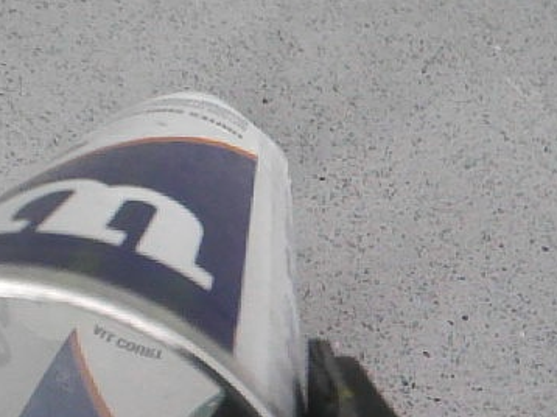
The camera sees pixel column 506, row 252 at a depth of 37.9 centimetres.
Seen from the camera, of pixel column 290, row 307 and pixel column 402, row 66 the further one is pixel column 402, row 66.
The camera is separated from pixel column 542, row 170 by 39.9 centimetres.
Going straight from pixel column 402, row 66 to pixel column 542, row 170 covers 9.2 centimetres.
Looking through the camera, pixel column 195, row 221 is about 12.5 centimetres away.
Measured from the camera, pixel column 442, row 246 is 37.6 centimetres away.
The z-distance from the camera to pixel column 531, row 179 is 39.6 centimetres.
